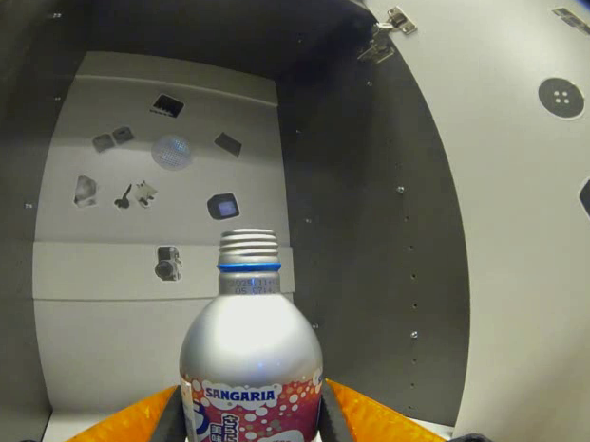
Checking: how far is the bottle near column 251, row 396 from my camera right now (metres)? The depth is 0.092 m.
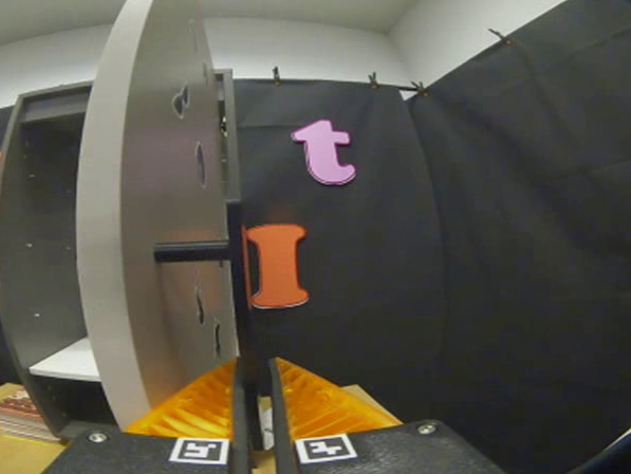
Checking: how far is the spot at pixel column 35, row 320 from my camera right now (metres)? The depth is 0.452 m.
